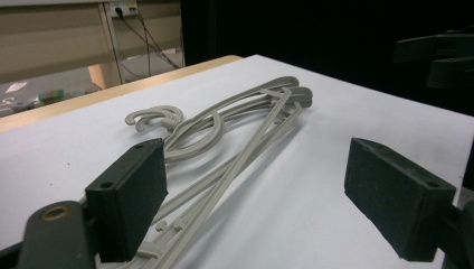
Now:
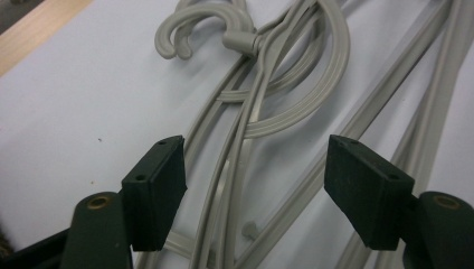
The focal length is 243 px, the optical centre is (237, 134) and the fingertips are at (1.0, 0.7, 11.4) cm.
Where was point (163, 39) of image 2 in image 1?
[130, 120]
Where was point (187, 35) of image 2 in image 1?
[145, 122]
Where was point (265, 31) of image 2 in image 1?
[185, 122]
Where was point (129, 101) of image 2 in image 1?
[96, 148]
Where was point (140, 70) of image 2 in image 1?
[110, 136]
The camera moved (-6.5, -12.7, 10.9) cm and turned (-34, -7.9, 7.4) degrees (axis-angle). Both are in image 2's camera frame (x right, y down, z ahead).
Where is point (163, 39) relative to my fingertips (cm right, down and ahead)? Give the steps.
Same point in image 1: (130, 120)
Lens distortion: small
With the camera's turn undone = (130, 120) rotated by (34, 7.9, -7.4) degrees = (138, -28)
Parallax in y = -28 - 39 = -67 px
Pixels from centre = -28 - 134 = -162 px
Depth = (focal length × move down - pixels from centre × move ahead) / parallax = (243 × (-12.7) - (-162) × 10.9) / (-67) = (-3086.1 - (-1765.8)) / (-67) = -1320.3 / (-67) = 19.7 cm
Right of the camera = (x - centre x) × depth / focal length = (163 - 237) × 19.7 / 243 = -6.0 cm
Down from the camera = (y - centre y) × depth / focal length = (39 - 134) × 19.7 / 243 = -7.7 cm
Offset = (right, down, depth) - fingertips = (-6.0, -7.7, 19.7) - (1.0, 0.7, 11.4) = (-7.0, -8.4, 8.3) cm
Between the fingers? no
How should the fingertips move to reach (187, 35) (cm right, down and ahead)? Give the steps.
Same point in image 1: (145, 122)
Lens distortion: small
With the camera's turn undone = (145, 122) rotated by (34, 7.9, -7.4) degrees = (155, -29)
Parallax in y = -29 - 35 = -64 px
Pixels from centre = -29 - 134 = -163 px
Depth = (focal length × move down - pixels from centre × move ahead) / parallax = (243 × (-12.7) - (-163) × 10.9) / (-64) = (-3086.1 - (-1776.7)) / (-64) = -1309.4 / (-64) = 20.5 cm
Right of the camera = (x - centre x) × depth / focal length = (187 - 237) × 20.5 / 243 = -4.2 cm
Down from the camera = (y - centre y) × depth / focal length = (35 - 134) × 20.5 / 243 = -8.4 cm
Offset = (right, down, depth) - fingertips = (-4.2, -8.4, 20.5) - (1.0, 0.7, 11.4) = (-5.2, -9.1, 9.1) cm
Between the fingers? no
